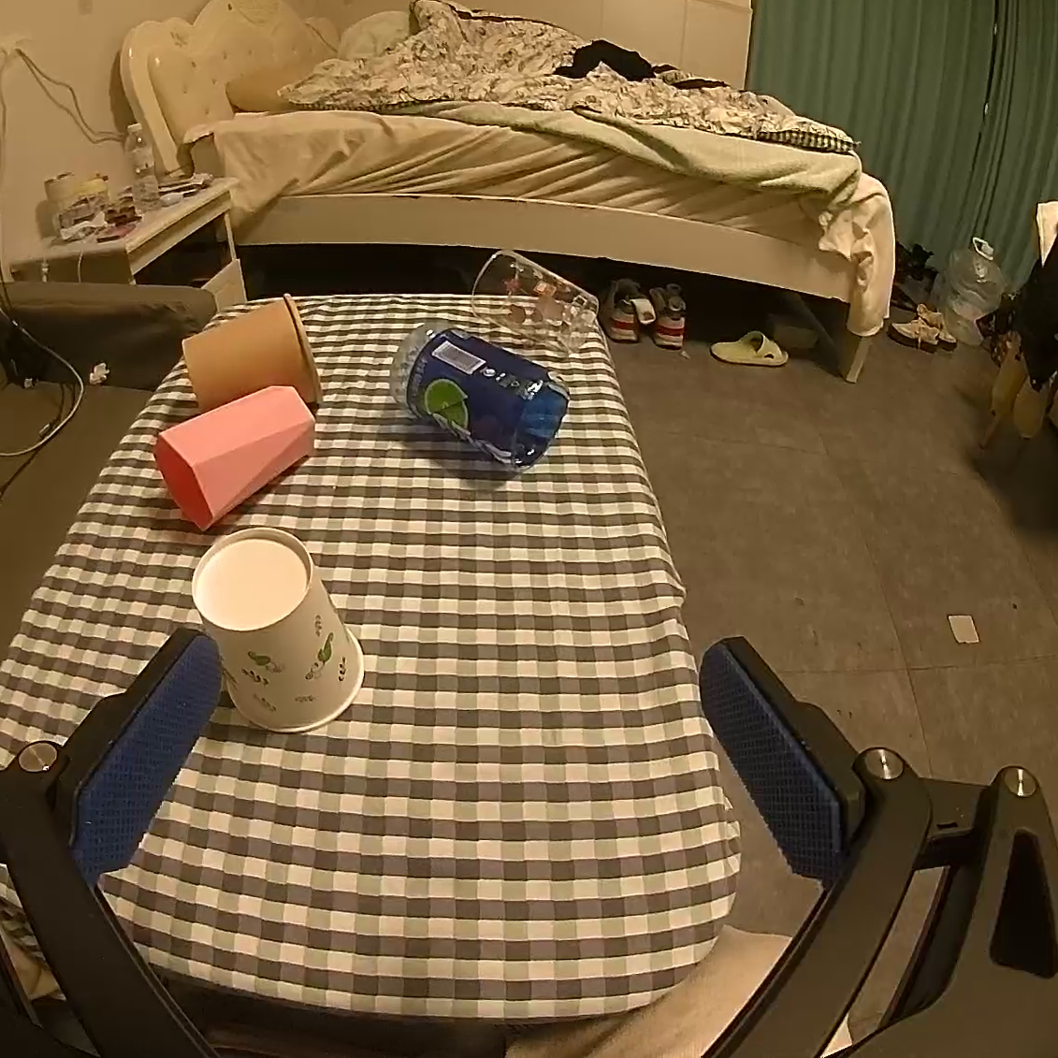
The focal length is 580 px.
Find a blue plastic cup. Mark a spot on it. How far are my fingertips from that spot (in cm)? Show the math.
Where the fingertips would meet: pixel (467, 629), depth ≈ 12.9 cm
Blue plastic cup: pixel (483, 398), depth ≈ 35.9 cm
Forward = object depth - fingertip depth = 35.9 - 12.9 = 23.0 cm
Right of the fingertips ≈ 1.2 cm
Down from the fingertips ≈ -8.2 cm
Distance = √(forward² + right² + down²) = √(23.0² + 1.2² + (-8.2)²) = 24.4 cm
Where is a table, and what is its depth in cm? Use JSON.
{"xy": [463, 777], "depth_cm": 23.5}
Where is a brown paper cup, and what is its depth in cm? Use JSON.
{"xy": [253, 362], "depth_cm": 37.7}
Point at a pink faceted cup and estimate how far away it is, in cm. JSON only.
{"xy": [235, 451], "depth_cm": 32.5}
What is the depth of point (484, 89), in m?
1.25
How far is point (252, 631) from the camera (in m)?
0.20
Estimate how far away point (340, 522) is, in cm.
35.1
